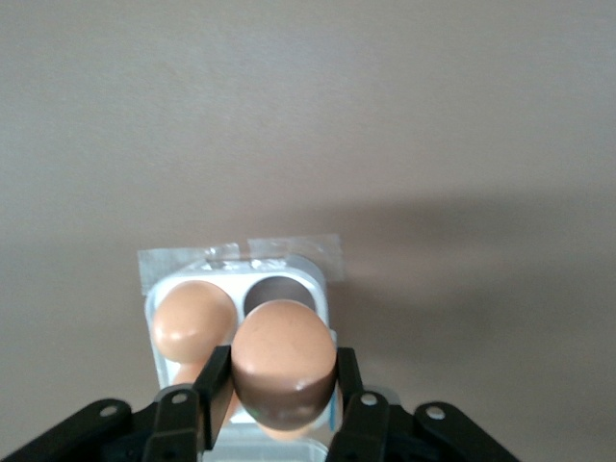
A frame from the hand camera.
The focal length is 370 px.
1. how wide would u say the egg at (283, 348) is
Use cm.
3.9 cm
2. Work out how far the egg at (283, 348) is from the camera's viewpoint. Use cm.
14.0 cm
